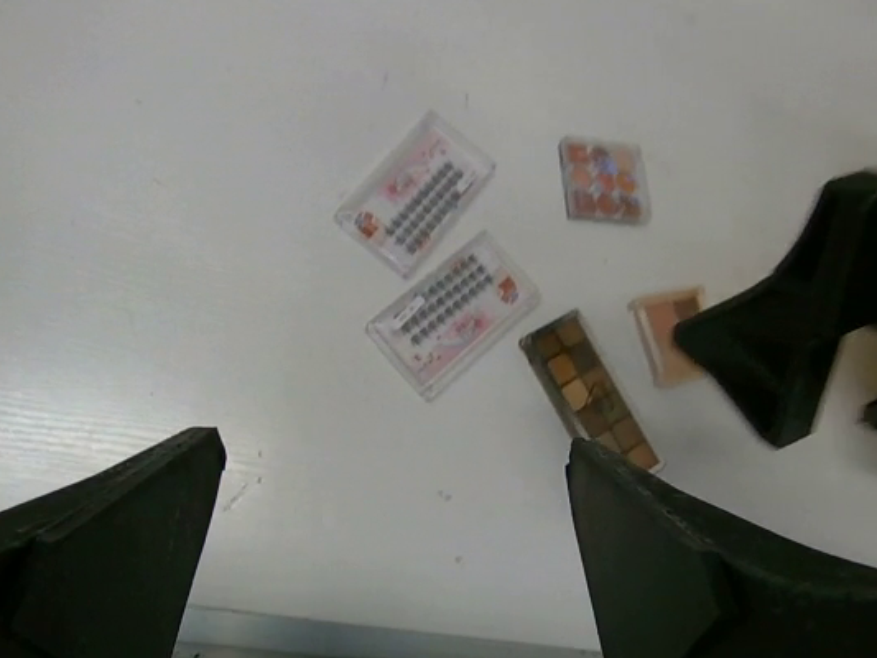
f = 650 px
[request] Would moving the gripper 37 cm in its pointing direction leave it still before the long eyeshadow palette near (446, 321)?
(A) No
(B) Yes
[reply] (A)
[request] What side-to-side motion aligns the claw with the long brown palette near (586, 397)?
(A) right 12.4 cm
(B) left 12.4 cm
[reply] (A)
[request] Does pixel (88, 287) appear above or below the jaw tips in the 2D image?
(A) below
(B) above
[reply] (B)
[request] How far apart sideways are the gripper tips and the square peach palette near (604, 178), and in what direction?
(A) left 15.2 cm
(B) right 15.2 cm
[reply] (B)
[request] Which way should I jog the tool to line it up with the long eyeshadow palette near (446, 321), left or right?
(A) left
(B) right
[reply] (B)
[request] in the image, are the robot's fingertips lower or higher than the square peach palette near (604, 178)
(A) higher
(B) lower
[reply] (B)
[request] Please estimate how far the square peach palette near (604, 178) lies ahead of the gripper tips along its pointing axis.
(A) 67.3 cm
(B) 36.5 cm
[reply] (B)
